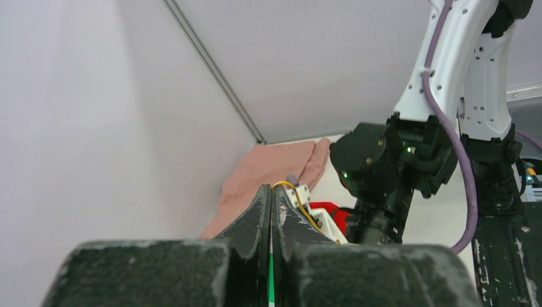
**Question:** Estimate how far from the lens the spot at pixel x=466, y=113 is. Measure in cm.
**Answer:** 47.5

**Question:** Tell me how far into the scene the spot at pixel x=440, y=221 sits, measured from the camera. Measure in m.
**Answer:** 0.571

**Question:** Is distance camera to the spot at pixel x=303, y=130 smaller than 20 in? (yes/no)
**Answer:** No.

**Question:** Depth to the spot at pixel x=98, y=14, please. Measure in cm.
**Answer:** 71.2

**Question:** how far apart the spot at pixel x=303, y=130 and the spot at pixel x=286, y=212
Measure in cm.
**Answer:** 100.6

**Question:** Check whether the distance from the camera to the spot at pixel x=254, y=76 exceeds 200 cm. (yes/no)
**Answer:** No.

